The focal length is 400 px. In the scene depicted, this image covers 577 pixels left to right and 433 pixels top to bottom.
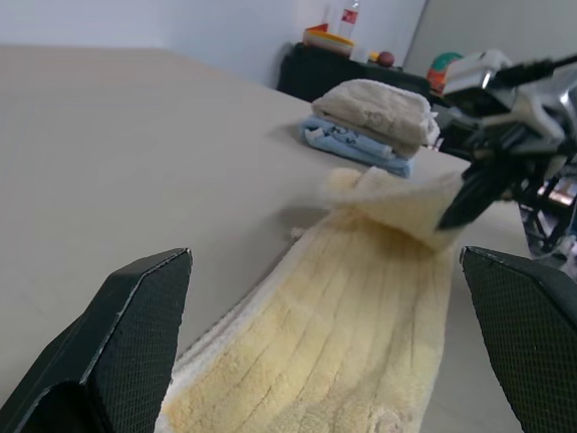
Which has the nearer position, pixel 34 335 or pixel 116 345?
pixel 116 345

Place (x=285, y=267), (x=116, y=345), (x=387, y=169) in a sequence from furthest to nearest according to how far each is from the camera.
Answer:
(x=387, y=169), (x=285, y=267), (x=116, y=345)

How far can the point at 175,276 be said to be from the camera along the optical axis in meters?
0.093

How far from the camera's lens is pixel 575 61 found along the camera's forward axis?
28.5cm

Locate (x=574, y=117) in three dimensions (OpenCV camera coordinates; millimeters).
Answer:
(200, -70, 274)

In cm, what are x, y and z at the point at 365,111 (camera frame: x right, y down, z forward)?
(10.2, -13.9, 52.8)

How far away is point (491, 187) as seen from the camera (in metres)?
0.291

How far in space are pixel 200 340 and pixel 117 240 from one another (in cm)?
9.7

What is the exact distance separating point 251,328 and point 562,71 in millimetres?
282

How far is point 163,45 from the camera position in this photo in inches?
34.29

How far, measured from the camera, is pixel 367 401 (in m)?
0.184

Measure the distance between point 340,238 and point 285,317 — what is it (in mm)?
112

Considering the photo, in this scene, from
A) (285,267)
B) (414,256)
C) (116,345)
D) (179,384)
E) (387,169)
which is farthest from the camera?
(387,169)

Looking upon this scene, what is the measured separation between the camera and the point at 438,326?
0.260 m

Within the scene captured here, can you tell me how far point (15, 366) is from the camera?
0.162 metres

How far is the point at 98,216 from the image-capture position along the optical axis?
272 millimetres

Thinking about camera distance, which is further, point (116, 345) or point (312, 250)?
point (312, 250)

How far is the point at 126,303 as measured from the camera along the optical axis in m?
0.068

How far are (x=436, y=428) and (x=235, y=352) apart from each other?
104mm

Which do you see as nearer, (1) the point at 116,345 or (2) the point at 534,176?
(1) the point at 116,345

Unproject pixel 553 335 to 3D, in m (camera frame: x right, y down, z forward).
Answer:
(0.046, 0.020, 0.067)

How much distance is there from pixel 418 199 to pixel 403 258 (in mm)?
48

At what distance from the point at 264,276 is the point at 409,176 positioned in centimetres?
35.6
